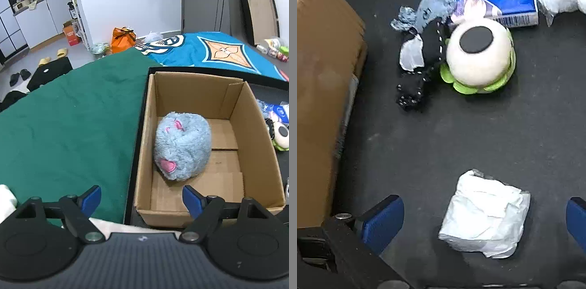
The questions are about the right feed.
<question>open gripper how much for the crumpled white tissue wad @ (486, 219)? Reply in plain English.</question>
<answer>4.2 centimetres, roughly.</answer>
<question>Find the distance between the grey rag @ (426, 10) and the black tray @ (558, 123). Reply in plain English.</question>
<answer>I get 13.9 centimetres.</answer>
<question>From where the camera stands, is the crumpled white tissue wad @ (486, 219) or the black tray @ (558, 123) closer? Reply in plain English.</question>
<answer>The crumpled white tissue wad, it seems.</answer>
